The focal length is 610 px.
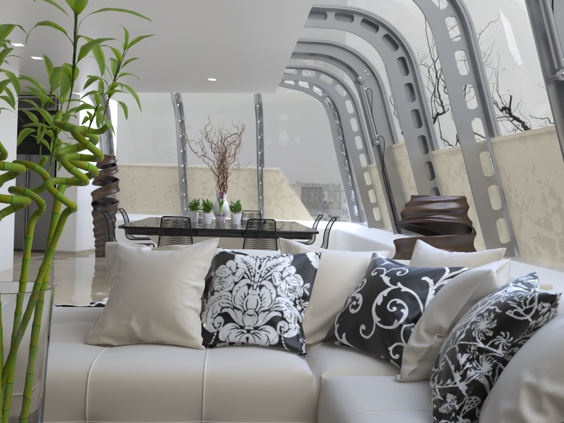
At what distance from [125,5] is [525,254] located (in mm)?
4185

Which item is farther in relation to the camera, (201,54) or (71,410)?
(201,54)

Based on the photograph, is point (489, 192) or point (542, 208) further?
point (489, 192)

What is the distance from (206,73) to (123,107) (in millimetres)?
7548

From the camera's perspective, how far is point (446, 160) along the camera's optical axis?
6.30 metres

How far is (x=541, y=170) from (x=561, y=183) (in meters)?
0.25

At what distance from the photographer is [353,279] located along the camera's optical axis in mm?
3074

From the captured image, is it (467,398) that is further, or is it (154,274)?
(154,274)

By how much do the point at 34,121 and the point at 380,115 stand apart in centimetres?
686

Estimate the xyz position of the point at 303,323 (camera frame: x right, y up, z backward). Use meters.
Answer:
(0.10, -0.54, -2.98)

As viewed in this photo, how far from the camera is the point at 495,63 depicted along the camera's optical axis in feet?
16.0

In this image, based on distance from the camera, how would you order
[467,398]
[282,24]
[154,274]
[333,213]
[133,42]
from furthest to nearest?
[333,213] > [282,24] > [154,274] > [467,398] > [133,42]

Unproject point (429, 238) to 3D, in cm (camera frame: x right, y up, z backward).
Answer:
(104, -19, -429)

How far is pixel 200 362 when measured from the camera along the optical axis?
2585 millimetres

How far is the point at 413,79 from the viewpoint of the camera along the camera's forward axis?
22.0 feet

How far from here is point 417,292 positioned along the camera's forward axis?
2693 mm

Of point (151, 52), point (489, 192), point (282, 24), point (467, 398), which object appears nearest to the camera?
point (467, 398)

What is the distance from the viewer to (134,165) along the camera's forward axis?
480 inches

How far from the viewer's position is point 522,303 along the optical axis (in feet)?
6.08

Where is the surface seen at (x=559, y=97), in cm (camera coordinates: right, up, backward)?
(167, 68, -365)

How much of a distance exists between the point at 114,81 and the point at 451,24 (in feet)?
15.3

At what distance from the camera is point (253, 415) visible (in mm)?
2488

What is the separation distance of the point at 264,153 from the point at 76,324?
882 cm
